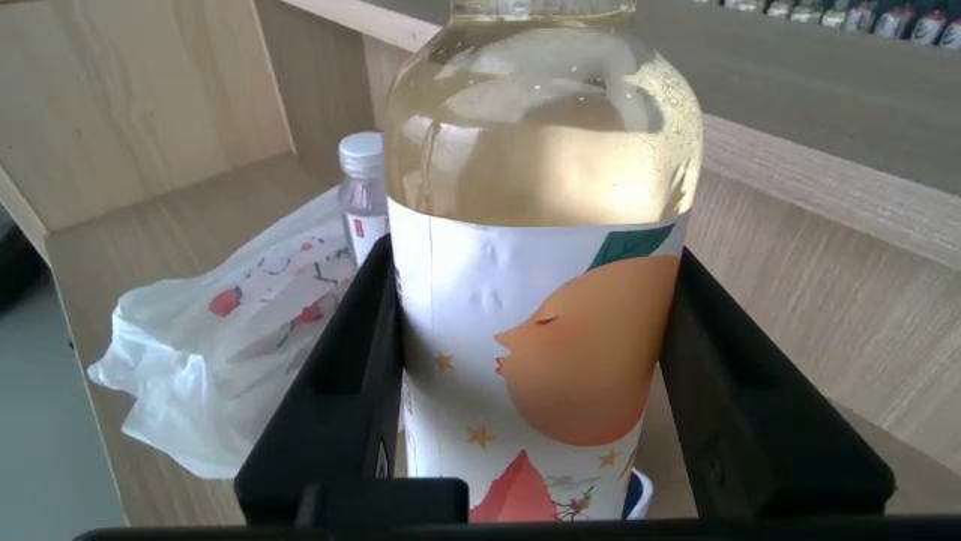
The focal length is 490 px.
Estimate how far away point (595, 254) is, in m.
0.083
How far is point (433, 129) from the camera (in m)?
0.081
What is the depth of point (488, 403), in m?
0.098
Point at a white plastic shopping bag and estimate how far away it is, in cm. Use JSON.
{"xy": [218, 329], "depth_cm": 36.0}
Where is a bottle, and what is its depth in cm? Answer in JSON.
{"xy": [545, 126], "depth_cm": 7.7}
